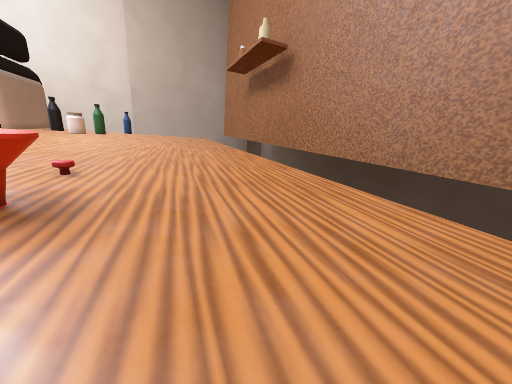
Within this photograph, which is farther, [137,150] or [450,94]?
[137,150]

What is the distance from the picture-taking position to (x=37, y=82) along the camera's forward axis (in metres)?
1.475

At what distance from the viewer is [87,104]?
2304 mm

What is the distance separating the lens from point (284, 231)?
23.3 centimetres

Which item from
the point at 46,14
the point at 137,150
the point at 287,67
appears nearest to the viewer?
the point at 137,150

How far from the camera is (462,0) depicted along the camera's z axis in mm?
515

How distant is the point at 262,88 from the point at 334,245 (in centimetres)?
160.2

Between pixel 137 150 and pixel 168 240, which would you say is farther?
pixel 137 150

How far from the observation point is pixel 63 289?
12.9 cm

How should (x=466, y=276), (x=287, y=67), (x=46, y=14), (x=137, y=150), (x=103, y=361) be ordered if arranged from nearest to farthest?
1. (x=103, y=361)
2. (x=466, y=276)
3. (x=137, y=150)
4. (x=287, y=67)
5. (x=46, y=14)

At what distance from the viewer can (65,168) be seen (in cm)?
37.6

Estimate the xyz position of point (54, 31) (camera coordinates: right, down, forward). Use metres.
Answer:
(-2.049, -1.632, 2.039)

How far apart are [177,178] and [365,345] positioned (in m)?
0.402

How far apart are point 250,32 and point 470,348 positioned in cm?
218.0

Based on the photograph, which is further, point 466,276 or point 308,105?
point 308,105

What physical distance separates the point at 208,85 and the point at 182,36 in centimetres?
57.3

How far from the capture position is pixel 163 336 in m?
0.106

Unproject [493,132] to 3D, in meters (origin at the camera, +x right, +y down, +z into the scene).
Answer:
(0.564, -0.141, 0.476)

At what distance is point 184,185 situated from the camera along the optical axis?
37.8 centimetres

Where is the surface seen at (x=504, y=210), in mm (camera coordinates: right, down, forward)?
(1183, 88, 955)

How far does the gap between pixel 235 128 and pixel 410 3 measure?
5.649 ft

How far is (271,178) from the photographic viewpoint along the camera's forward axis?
50.1 cm

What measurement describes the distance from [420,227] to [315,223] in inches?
5.98
